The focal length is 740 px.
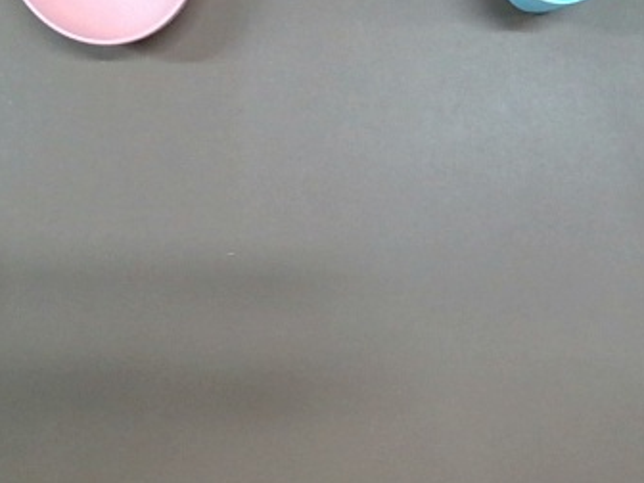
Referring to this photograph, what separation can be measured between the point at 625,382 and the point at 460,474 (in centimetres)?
16.2

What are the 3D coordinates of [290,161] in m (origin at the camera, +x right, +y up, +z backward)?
(-0.024, 0.063, -0.606)

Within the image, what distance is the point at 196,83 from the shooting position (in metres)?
0.605

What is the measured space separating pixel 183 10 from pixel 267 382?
0.305m

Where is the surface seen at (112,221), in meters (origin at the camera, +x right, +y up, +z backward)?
(-0.169, 0.015, -0.622)

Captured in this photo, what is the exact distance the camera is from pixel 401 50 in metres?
0.591

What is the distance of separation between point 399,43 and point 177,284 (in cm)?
26.5

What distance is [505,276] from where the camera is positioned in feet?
1.977

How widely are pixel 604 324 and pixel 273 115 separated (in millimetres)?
322

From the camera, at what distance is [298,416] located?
627 mm

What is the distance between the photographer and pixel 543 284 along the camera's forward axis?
0.601 m

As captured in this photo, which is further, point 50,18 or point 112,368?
point 112,368

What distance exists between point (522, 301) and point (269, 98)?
263 mm

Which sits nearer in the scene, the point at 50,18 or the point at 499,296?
the point at 50,18

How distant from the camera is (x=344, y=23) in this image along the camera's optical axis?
592 mm

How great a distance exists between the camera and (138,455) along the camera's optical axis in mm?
642

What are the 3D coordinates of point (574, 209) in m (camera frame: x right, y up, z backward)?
(0.206, 0.026, -0.593)

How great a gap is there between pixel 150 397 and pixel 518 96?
0.393 m

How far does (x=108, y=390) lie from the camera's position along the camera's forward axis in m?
0.637

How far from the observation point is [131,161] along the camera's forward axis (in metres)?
0.615
